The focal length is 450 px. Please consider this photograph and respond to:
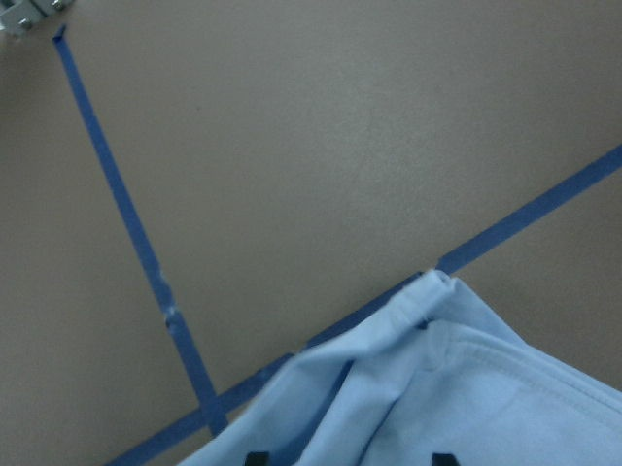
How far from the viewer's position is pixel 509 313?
0.21 metres

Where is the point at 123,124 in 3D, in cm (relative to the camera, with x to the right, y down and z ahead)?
(-13.6, -7.7, 32.5)

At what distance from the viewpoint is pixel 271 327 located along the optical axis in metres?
0.23

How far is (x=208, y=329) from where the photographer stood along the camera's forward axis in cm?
24.2

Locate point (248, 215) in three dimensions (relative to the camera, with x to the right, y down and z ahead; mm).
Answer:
(-38, -10, 267)

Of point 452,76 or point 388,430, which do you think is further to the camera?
point 452,76

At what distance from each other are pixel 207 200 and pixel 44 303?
11.8cm

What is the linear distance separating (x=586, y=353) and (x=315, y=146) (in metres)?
0.18

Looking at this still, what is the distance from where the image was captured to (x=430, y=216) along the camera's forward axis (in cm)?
23.9

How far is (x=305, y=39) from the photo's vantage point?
0.32 m

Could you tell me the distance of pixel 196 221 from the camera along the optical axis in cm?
27.4

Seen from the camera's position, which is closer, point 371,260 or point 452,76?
point 371,260

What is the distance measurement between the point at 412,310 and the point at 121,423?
0.522ft

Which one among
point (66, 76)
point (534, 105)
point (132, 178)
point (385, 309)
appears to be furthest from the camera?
point (66, 76)

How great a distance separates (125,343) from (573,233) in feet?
0.79

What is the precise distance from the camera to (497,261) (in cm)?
22.0

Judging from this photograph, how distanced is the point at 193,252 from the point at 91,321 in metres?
0.07

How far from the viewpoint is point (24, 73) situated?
37.9cm

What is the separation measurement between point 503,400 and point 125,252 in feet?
0.73

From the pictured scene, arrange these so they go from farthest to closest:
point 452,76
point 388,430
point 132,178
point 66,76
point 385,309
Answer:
point 66,76 > point 132,178 > point 452,76 > point 385,309 > point 388,430

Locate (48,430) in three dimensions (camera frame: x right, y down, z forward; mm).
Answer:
(-141, 107, 239)

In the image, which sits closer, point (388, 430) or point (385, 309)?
point (388, 430)

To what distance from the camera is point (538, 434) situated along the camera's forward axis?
18.7 cm
